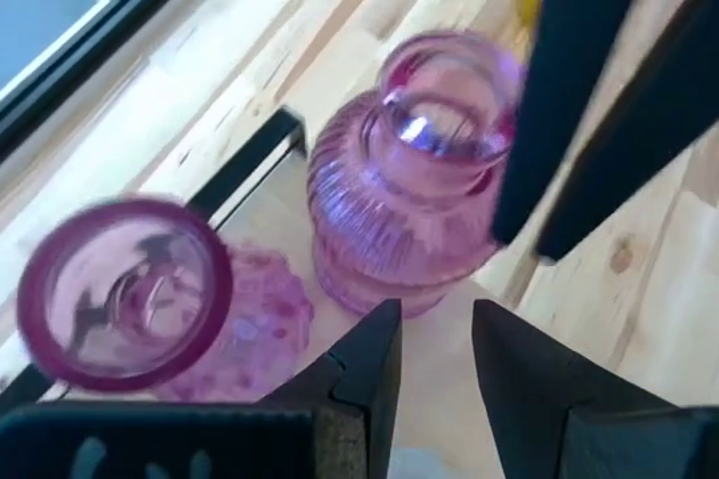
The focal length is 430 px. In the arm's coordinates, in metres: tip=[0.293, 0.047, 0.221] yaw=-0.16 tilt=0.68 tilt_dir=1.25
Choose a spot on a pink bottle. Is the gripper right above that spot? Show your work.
Pink bottle: at (414, 144)
Where the gripper would land: (443, 318)
Gap right in the picture ≈ -0.012 m
Gap up in the picture ≈ 0.032 m
Picture right, in the arm's axes = (cos(yaw), sin(yaw)) = (cos(-0.16), sin(-0.16)) = (0.987, -0.159)
Picture up, in the arm's axes = (-sin(yaw), cos(yaw)) = (0.159, 0.987)
Move = gap right * picture right + gap up * picture up = -0.012 * (0.987, -0.159) + 0.032 * (0.159, 0.987) = (-0.007, 0.033) m
Goal = tip + move = (0.293, 0.047) + (-0.007, 0.033) = (0.286, 0.080) m
Length of the move = sqrt((-0.007)^2 + 0.033^2) = 0.034 m
Lined up (within 0.02 m)? 0.034 >= 0.02, so no
